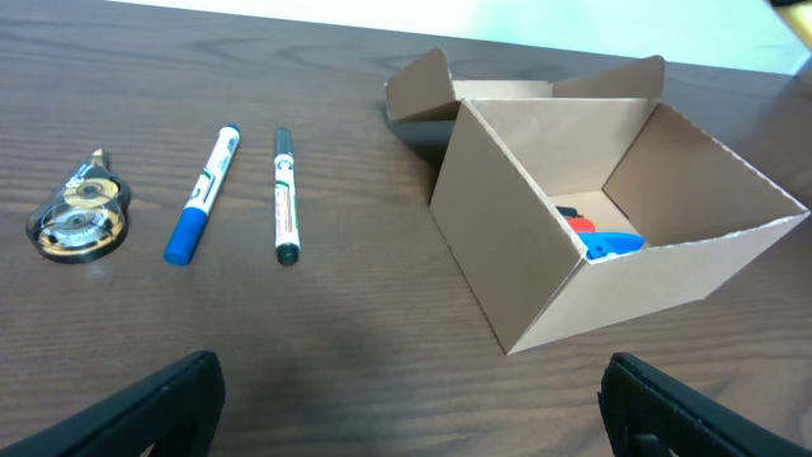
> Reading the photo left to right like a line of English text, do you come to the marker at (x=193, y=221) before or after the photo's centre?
before
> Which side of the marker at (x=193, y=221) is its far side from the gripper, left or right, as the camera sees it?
left
